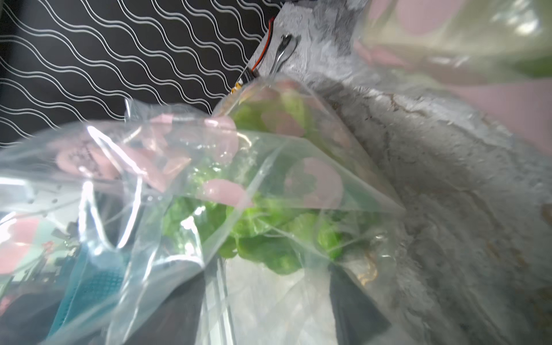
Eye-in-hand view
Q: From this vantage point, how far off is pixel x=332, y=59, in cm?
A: 23.4 centimeters from the camera.
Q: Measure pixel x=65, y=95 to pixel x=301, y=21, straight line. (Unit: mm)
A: About 500 millimeters apart.
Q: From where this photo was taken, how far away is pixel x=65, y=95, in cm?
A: Pixel x=65, y=95 sits about 40.8 centimeters away.
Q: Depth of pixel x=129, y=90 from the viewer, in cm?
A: 44.2 centimeters.
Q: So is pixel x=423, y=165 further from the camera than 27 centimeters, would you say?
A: nope
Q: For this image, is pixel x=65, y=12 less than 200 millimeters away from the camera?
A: nope
